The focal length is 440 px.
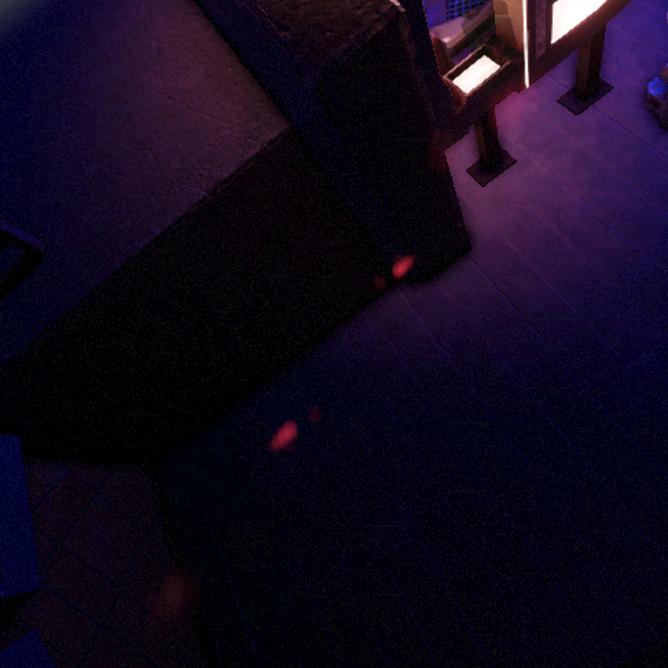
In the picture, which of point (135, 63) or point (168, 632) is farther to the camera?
point (168, 632)

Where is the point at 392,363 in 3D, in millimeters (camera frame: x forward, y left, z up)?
(5798, -795, -398)

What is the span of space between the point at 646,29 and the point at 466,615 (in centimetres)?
771

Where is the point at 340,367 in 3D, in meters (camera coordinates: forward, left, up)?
(6.10, -0.11, -0.47)

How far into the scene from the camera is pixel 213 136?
156 inches

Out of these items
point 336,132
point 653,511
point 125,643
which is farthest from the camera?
point 125,643

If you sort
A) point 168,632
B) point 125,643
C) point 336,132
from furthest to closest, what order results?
1. point 168,632
2. point 125,643
3. point 336,132

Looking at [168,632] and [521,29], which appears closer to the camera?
[521,29]

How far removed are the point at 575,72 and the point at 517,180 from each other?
5.93 ft

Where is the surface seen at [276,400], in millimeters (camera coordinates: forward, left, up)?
(6357, 797, -966)

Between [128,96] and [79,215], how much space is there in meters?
1.41

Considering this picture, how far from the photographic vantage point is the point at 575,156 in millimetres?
5651

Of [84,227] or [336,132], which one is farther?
[84,227]

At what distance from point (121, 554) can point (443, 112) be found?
638 centimetres

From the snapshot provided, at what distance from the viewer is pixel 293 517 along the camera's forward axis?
5.70m

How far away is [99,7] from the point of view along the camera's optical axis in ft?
18.7

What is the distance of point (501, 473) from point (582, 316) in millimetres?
2043

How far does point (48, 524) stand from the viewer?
4999 mm

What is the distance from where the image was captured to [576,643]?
4102 millimetres

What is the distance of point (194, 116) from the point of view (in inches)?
164

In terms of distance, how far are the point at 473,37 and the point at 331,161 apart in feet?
12.5

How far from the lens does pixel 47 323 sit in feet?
13.4

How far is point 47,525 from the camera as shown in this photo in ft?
16.3
